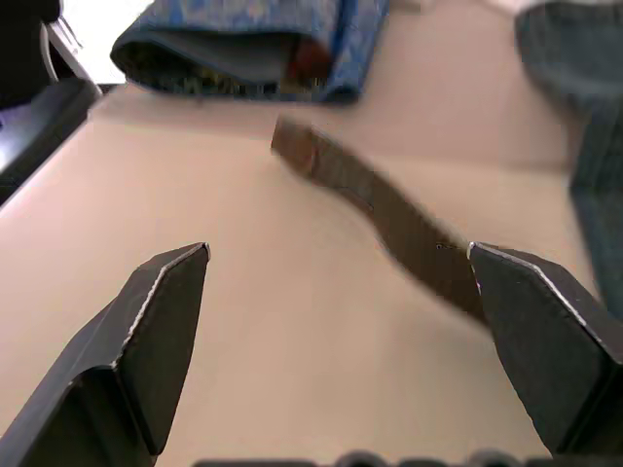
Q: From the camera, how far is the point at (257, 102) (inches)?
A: 12.2 in.
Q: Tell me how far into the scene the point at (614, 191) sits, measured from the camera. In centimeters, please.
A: 19.3 cm.
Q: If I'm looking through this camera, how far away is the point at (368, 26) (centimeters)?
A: 31.2 cm.
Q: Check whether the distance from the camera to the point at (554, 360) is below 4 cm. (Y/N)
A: N.
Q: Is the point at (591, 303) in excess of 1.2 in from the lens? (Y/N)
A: Y.
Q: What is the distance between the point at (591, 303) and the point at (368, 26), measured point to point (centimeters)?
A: 30.4 cm.
